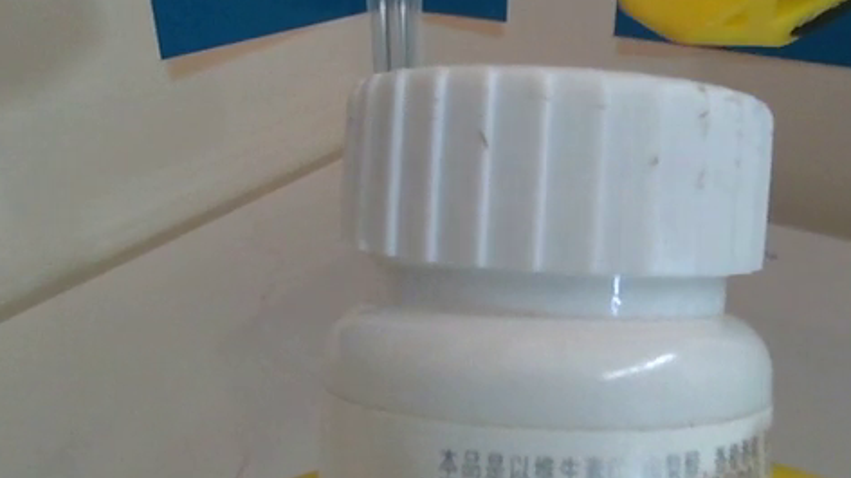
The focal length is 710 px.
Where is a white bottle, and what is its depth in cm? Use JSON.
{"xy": [547, 422], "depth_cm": 5.1}
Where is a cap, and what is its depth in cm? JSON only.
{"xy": [563, 170], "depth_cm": 5.2}
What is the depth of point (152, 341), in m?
0.417
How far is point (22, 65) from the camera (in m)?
0.428
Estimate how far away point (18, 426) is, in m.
0.350
